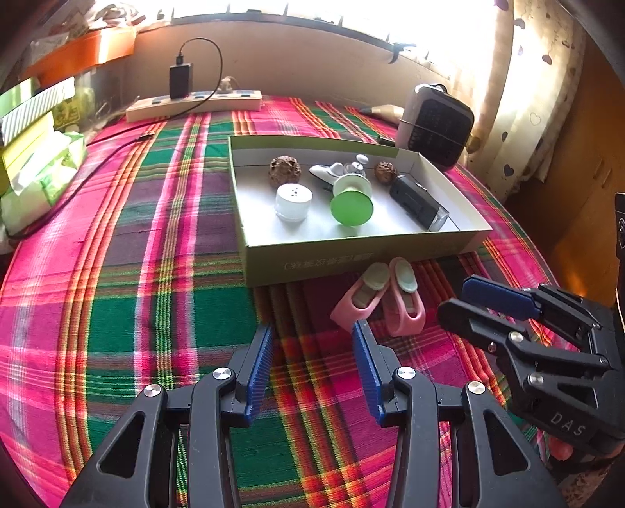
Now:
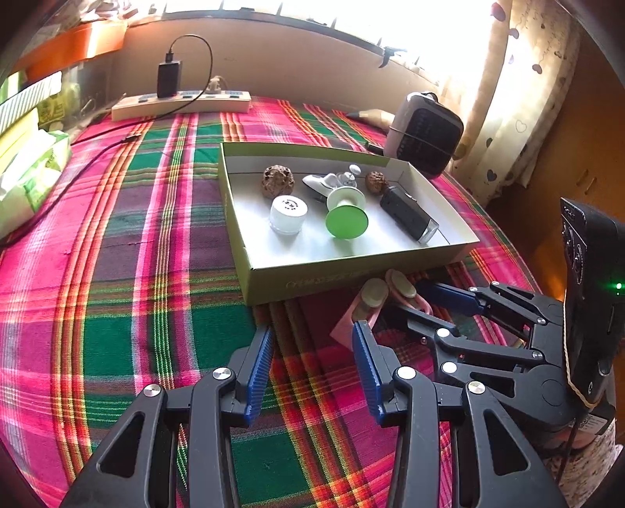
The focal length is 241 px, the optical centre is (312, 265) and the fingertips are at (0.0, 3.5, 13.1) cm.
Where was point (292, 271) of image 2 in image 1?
[290, 250]
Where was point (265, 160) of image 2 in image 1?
[272, 152]
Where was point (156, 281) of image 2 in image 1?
[162, 264]
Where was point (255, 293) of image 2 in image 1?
[254, 273]
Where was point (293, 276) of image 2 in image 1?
[292, 256]
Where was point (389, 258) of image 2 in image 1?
[394, 240]
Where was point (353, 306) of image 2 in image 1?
[353, 289]
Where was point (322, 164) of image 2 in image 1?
[330, 155]
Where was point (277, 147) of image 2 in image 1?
[284, 138]
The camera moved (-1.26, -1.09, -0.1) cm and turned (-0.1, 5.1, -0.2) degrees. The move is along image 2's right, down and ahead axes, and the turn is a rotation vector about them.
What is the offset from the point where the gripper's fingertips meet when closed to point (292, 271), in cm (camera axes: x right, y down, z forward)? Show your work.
Match in image 1: (290, 250)
Lens distortion: small
Corrected for the turn = (290, 250) rotated by (0.1, -5.1, 0.2) degrees = (268, 249)
Shift in x = 268 − 292 = -24 px
Pixels from centre = 268 − 312 = -44 px
Depth = (focal length × move right − pixels from centre × move ahead) / shift = (241 × (-1.26) − (-44) × (-0.1)) / (-24) = (-303.66 − 4.4) / (-24) = -308.06 / (-24) = 12.8 cm
Right of the camera = (x − centre x) × depth / focal length = (292 − 312) × 12.8 / 241 = -1.1 cm
Down from the camera = (y − centre y) × depth / focal length = (271 − 265) × 12.8 / 241 = 0.3 cm
Offset = (right, down, depth) − fingertips = (-1.1, 0.3, 12.8) − (0.0, 3.5, 13.1) = (-1.1, -3.2, -0.3) cm
Would closing now pinch that exact spot? no
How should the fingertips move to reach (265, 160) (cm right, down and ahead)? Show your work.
Match in image 1: (272, 152)
Lens distortion: small
Corrected for the turn = (272, 152) rotated by (0.1, -5.1, 0.2) degrees = (250, 149)
Shift in x = 250 − 265 = -15 px
Pixels from centre = 250 − 312 = -62 px
Depth = (focal length × move right − pixels from centre × move ahead) / shift = (241 × (-1.26) − (-62) × (-0.1)) / (-15) = (-303.66 − 6.2) / (-15) = -309.86 / (-15) = 20.7 cm
Right of the camera ≈ -4.4 cm
Down from the camera ≈ -9.9 cm
Offset = (right, down, depth) − fingertips = (-4.4, -9.9, 20.7) − (0.0, 3.5, 13.1) = (-4.4, -13.4, 7.6) cm
Would closing now pinch that exact spot? no
